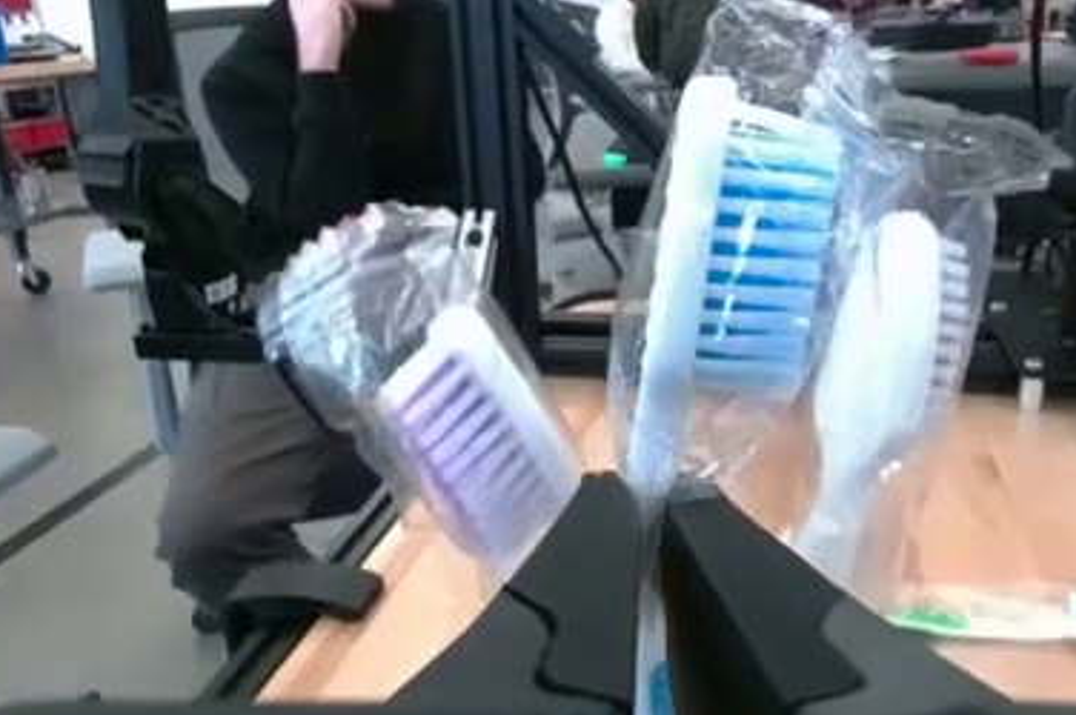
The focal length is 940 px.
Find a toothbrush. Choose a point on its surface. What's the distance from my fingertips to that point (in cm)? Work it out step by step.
Where the fingertips would meet: at (648, 514), depth: about 10.9 cm
Toothbrush: at (473, 427), depth: about 10.7 cm
Forward = object depth - fingertip depth = 10.7 - 10.9 = -0.2 cm
Right of the fingertips: about -2.0 cm
Down from the fingertips: about -1.0 cm
Straight-line distance = sqrt(forward^2 + right^2 + down^2) = sqrt((-0.2)^2 + (-2.0)^2 + (-1.0)^2) = 2.2 cm
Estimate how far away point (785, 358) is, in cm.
9.8
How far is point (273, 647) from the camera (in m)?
0.35
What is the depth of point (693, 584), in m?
0.08
